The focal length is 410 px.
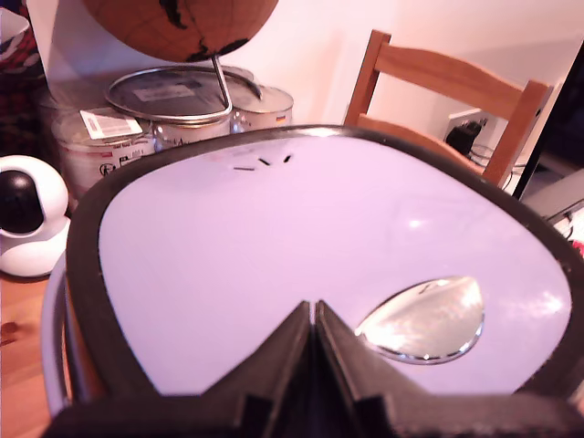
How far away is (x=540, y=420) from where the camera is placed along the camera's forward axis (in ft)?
0.170

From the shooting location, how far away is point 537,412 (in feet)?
0.174

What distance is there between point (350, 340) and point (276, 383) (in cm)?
2.5

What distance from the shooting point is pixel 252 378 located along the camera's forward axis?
85 mm

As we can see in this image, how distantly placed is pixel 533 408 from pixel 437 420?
0.013m

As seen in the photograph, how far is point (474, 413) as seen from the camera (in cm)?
5.3

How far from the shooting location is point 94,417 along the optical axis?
5.5 centimetres

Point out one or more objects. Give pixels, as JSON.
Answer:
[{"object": "lid", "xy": [300, 245]}]

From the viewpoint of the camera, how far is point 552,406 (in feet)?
0.178

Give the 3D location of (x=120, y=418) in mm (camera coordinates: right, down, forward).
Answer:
(-23, 27, 55)

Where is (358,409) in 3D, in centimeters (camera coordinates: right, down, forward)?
(1.1, 3.3, 7.2)

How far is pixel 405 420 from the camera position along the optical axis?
5.3cm

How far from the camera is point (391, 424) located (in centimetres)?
5.2
